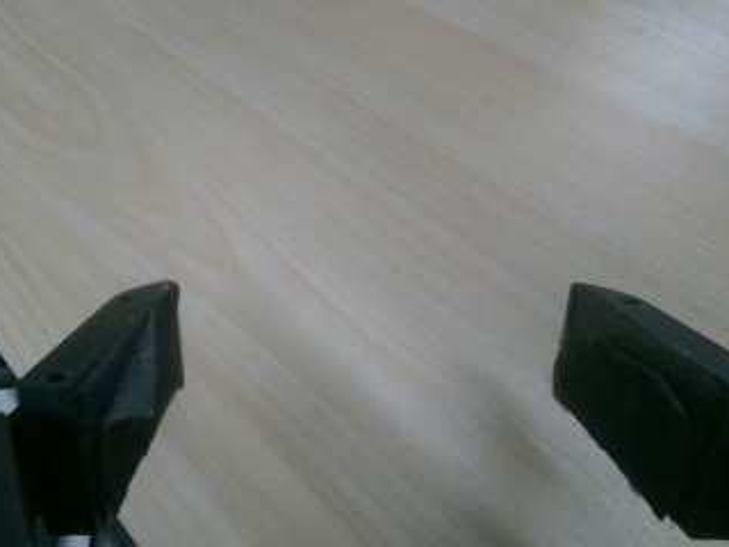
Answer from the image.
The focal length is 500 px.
<question>At what distance from the camera does the spot at pixel (308, 197) appear in inches? Reply in plain English.</question>
<answer>The z-distance from the camera to the spot at pixel (308, 197) is 6.2 in.</answer>
<question>At what distance from the camera does the spot at pixel (215, 523) appear in inches? Reply in plain English.</question>
<answer>The z-distance from the camera to the spot at pixel (215, 523) is 4.5 in.</answer>
<question>At what distance from the camera does the spot at pixel (206, 235) appear in inches? Reply in plain English.</question>
<answer>The z-distance from the camera to the spot at pixel (206, 235) is 6.0 in.</answer>
<question>At what distance from the camera does the spot at pixel (137, 267) appear in inches? Reply in plain English.</question>
<answer>The z-distance from the camera to the spot at pixel (137, 267) is 5.8 in.</answer>
<question>At what distance from the camera does the spot at pixel (83, 461) appear in inches? Reply in plain English.</question>
<answer>The z-distance from the camera to the spot at pixel (83, 461) is 2.4 in.</answer>
